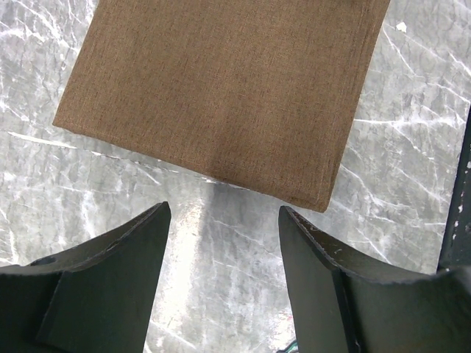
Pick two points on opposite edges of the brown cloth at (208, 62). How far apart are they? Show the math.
Real size ≈ 24.2 cm
Edge pixels: (90, 27), (355, 106)
Apparent size = sqrt((355 - 90)^2 + (106 - 27)^2) = 277 px
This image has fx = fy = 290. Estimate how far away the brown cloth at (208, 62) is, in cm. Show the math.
Depth = focal length * real size / apparent size = 290 * 24.2 / 277 = 25.3 cm
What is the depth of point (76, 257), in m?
0.08
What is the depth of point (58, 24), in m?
0.26
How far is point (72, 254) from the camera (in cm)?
8.2
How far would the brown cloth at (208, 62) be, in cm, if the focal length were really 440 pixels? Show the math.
Depth = focal length * real size / apparent size = 440 * 24.2 / 277 = 38.4 cm
